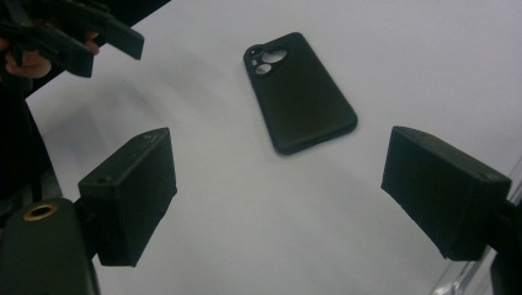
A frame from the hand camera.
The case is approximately 0.077 metres in width.
